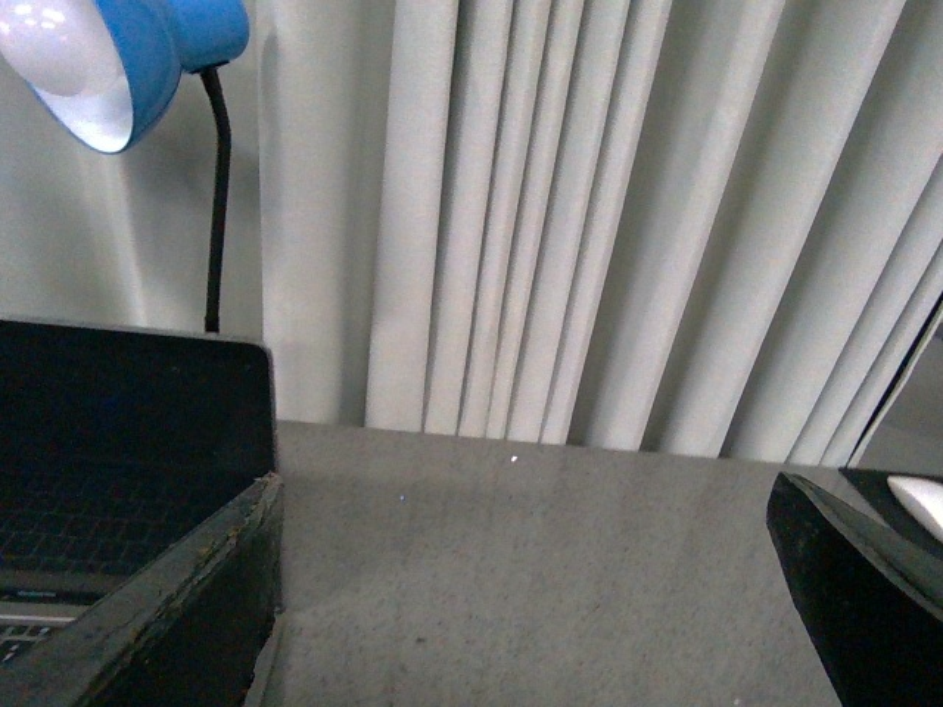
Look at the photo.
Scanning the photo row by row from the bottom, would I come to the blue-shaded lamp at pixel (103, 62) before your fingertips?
No
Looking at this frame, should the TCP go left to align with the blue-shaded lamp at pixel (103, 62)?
Yes
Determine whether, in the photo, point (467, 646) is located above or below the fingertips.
Below
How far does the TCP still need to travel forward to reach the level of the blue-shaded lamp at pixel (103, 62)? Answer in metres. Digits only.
0.280
